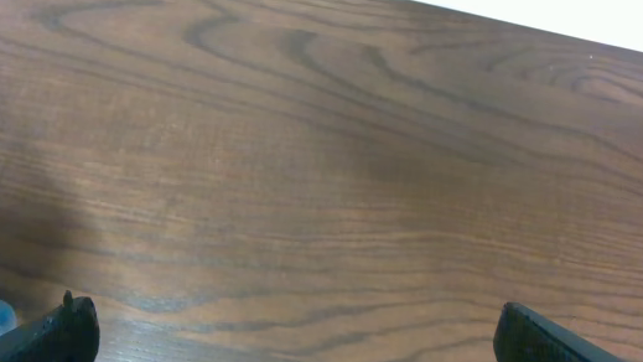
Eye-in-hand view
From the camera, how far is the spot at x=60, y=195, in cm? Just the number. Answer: 31.3
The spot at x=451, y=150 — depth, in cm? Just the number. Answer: 37.6
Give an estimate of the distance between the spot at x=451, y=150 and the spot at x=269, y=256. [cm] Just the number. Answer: 19.1
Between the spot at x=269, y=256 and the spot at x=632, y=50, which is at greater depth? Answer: spot at x=632, y=50
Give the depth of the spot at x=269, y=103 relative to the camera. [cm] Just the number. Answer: 36.2
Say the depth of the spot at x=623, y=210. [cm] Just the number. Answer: 38.4
